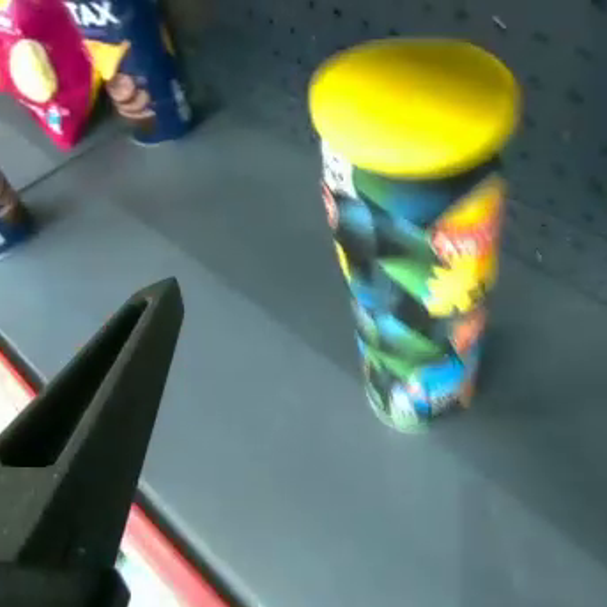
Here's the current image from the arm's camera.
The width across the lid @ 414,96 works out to 6.7 centimeters.
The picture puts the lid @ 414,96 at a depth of 18.8 centimeters.
